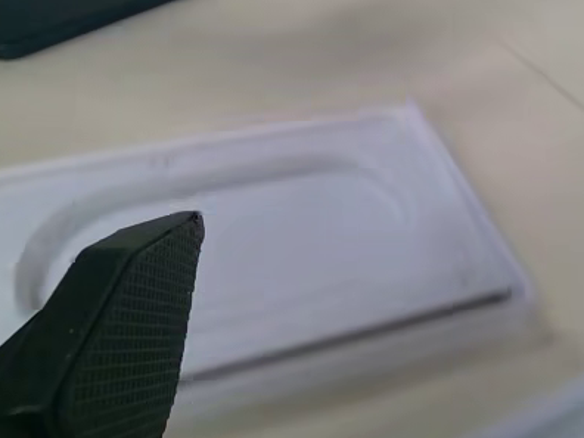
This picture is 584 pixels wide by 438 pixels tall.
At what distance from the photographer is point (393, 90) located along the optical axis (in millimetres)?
263

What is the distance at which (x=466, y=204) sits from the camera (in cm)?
21.0

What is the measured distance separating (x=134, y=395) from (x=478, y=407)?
0.114 metres

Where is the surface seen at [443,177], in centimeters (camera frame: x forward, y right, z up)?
(22.0, 5.8, 1.6)

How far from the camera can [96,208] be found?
0.693 ft

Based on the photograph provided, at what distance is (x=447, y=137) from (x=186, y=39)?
14.8 centimetres

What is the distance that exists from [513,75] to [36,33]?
238 millimetres

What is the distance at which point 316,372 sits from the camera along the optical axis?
168 millimetres

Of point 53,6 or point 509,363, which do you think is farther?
point 53,6

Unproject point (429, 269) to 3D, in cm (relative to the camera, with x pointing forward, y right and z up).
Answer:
(18.9, 4.5, -1.6)

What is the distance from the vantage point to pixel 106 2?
316mm

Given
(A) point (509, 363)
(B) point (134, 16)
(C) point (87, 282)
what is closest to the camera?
(C) point (87, 282)

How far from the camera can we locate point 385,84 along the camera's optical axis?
0.267m

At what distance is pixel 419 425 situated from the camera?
157mm

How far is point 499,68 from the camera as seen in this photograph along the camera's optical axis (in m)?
0.275

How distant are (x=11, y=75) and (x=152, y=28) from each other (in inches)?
2.86

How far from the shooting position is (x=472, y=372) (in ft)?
0.542

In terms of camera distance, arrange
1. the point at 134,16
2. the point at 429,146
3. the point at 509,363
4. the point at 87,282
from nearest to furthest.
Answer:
the point at 87,282, the point at 509,363, the point at 429,146, the point at 134,16

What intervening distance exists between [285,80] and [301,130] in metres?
0.042

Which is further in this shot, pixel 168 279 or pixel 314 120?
pixel 314 120

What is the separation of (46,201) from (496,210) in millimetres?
162

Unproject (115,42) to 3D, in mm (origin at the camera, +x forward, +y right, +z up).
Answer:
(304, -90, 91)
